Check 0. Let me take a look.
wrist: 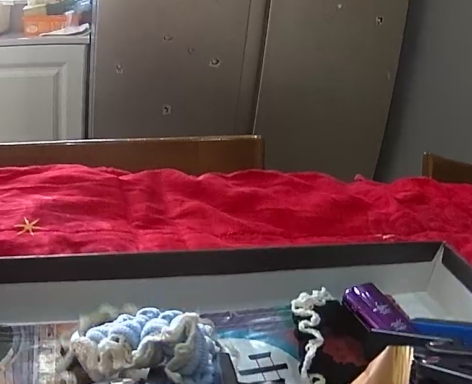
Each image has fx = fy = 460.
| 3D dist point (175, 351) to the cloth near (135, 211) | 237 mm |
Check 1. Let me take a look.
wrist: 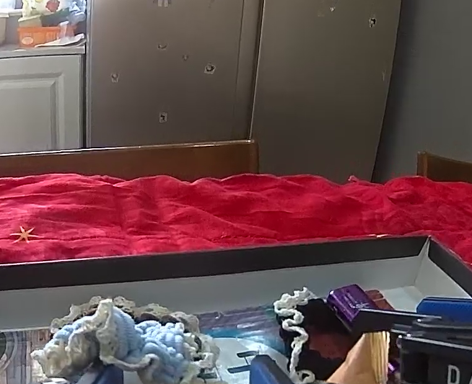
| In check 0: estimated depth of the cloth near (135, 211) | 350 mm |
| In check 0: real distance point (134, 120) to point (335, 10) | 662 mm |
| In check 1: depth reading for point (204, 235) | 348 mm |
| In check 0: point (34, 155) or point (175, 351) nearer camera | point (175, 351) |
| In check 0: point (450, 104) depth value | 1280 mm |
